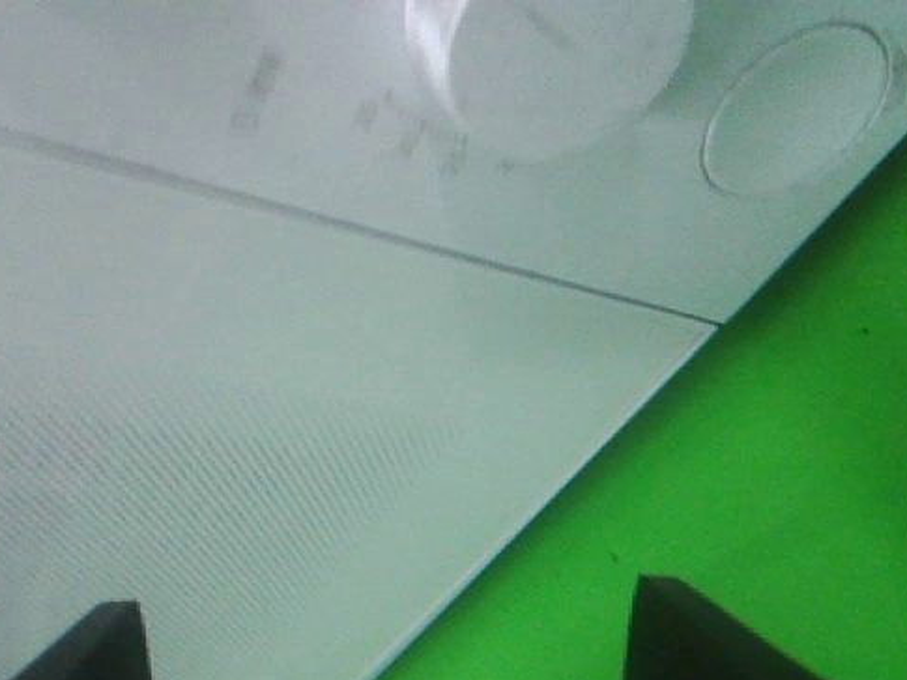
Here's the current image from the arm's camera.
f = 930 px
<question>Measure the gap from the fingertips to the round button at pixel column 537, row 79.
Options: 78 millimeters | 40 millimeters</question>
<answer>78 millimeters</answer>
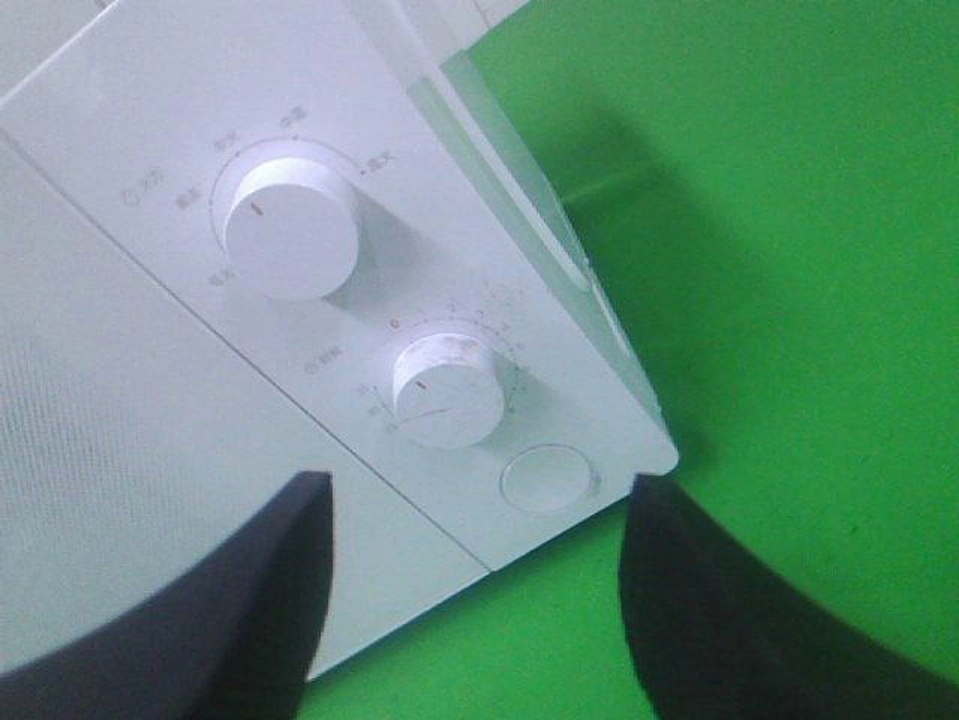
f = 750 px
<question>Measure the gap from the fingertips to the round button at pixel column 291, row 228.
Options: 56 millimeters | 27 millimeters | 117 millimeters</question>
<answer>117 millimeters</answer>
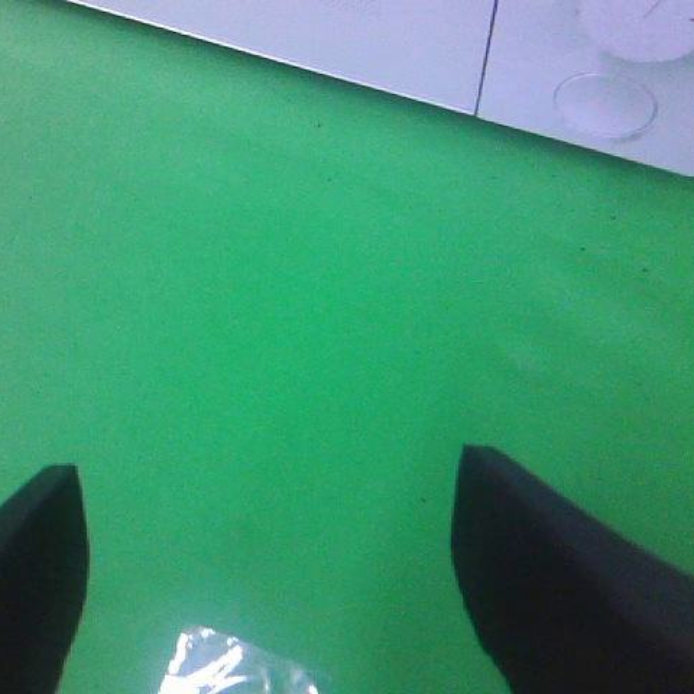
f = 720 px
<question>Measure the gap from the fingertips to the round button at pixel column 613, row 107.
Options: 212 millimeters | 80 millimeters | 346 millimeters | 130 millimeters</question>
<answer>212 millimeters</answer>
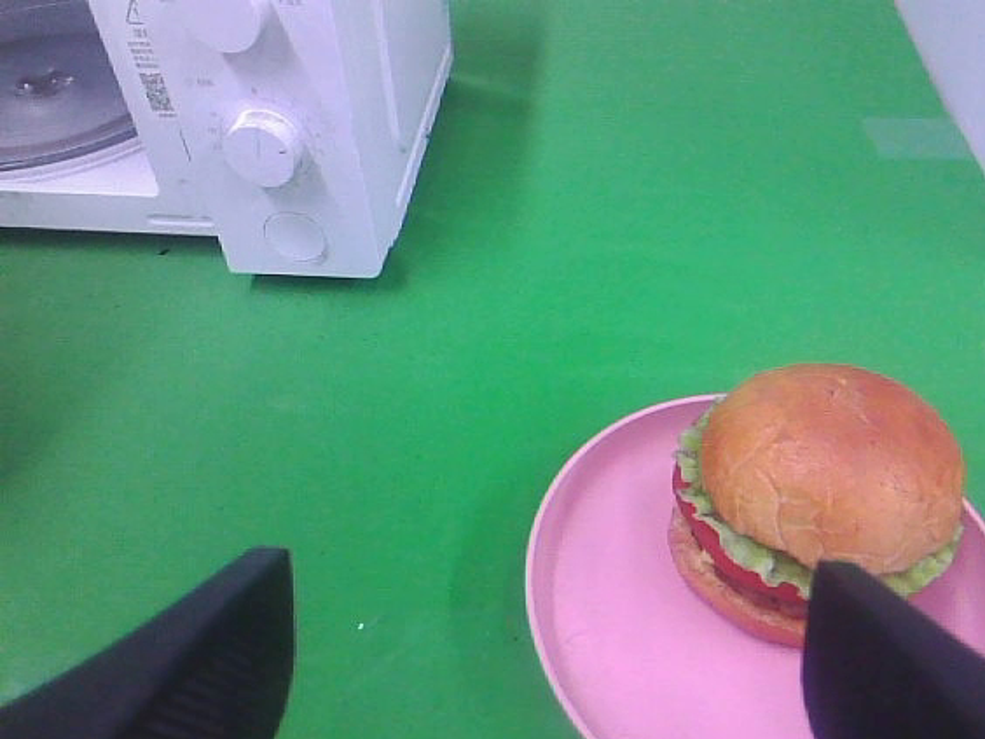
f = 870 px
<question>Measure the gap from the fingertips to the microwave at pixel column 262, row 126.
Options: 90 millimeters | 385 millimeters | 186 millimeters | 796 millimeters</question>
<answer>385 millimeters</answer>
